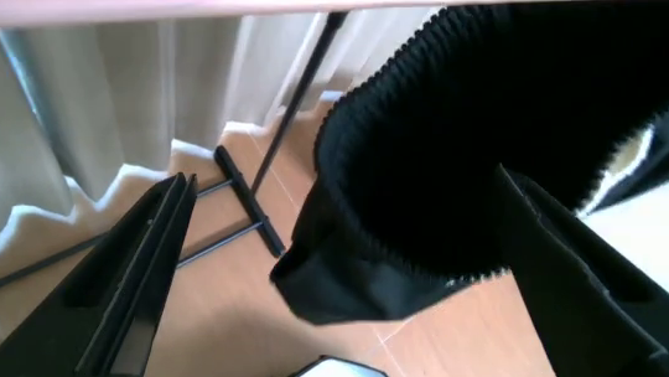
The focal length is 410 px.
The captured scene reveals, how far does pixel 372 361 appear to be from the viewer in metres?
1.210

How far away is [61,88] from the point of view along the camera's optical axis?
681 millimetres

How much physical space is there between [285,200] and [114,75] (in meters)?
0.650

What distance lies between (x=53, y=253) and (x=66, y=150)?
1.107ft

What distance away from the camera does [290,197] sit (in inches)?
52.61

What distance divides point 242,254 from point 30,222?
566mm

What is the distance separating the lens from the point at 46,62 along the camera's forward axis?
2.061ft

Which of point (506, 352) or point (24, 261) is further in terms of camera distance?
point (506, 352)

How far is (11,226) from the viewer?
0.992 meters

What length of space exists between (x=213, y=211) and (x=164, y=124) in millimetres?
331

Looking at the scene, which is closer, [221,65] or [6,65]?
[6,65]

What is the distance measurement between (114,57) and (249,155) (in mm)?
614

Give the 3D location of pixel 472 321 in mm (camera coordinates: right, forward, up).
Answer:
(471, 1402, -457)

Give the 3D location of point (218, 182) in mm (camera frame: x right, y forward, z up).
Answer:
(-365, 1255, 18)

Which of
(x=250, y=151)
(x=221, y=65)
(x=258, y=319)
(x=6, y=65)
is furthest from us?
(x=250, y=151)

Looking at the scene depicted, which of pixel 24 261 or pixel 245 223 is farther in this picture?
pixel 245 223

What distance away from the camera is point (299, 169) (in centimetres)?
139.5

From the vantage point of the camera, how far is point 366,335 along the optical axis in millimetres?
1235

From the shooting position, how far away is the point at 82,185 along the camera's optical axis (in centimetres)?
99.6

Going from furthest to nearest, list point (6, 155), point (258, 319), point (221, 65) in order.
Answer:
point (258, 319) → point (221, 65) → point (6, 155)

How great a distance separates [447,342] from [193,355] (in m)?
0.801

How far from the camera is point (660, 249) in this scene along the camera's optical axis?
1385 millimetres

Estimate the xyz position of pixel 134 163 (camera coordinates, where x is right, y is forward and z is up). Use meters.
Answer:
(-0.577, 1.134, 0.074)
